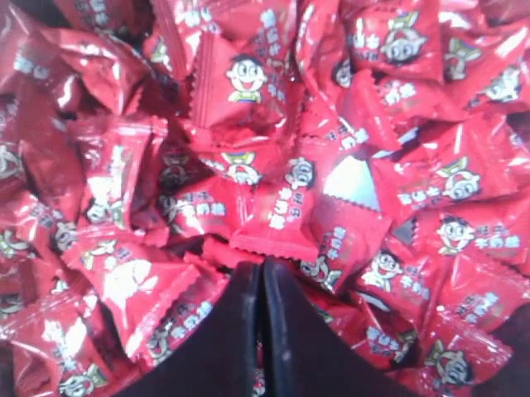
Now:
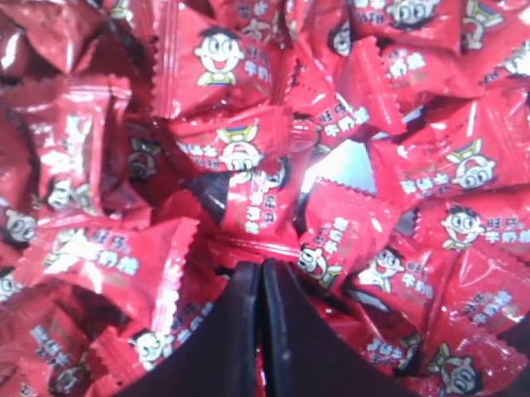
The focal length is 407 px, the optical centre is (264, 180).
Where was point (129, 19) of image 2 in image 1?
[166, 62]
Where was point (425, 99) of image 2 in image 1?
[418, 122]
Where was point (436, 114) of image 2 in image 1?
[427, 135]
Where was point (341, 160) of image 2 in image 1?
[346, 175]
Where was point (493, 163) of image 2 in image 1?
[477, 177]
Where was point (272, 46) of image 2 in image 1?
[285, 79]
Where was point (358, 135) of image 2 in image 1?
[360, 152]
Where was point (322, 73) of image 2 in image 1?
[326, 103]
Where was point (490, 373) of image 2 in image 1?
[480, 364]
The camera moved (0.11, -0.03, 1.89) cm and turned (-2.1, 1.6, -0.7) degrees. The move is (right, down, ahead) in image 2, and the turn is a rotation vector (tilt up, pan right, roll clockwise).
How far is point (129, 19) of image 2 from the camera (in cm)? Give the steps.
In image 1: (166, 62)
Lens distortion: small
Corrected for the turn = (166, 62) rotated by (2.1, -1.6, 0.7) degrees = (154, 43)
Shift in x = 154 - 129 = 25 px
Pixels from centre = 154 - 264 = -110 px
Depth = (focal length * move right - pixels from centre * move ahead) / shift = (407 * 0.11 - (-110) * 1.89) / 25 = (44.77 - (-207.9)) / 25 = 252.67 / 25 = 10.1 cm
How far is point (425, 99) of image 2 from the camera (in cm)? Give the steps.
In image 1: (418, 122)
Lens distortion: small
Corrected for the turn = (418, 122) rotated by (2.1, -1.6, 0.7) degrees = (407, 109)
Shift in x = 407 - 425 = -18 px
Pixels from centre = 407 - 264 = 143 px
Depth = (focal length * move right - pixels from centre * move ahead) / shift = (407 * 0.11 - 143 * 1.89) / (-18) = (44.77 - 270.27) / (-18) = -225.5 / (-18) = 12.5 cm
